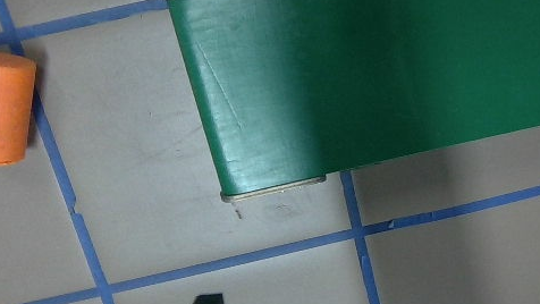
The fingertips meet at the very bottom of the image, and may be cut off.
what correction lines the end effector up with the orange cylinder? horizontal and vertical
(in mm)
=> left by 267 mm; up by 60 mm
What depth would a depth sensor at the camera report for the orange cylinder? (in mm)
=> 393 mm
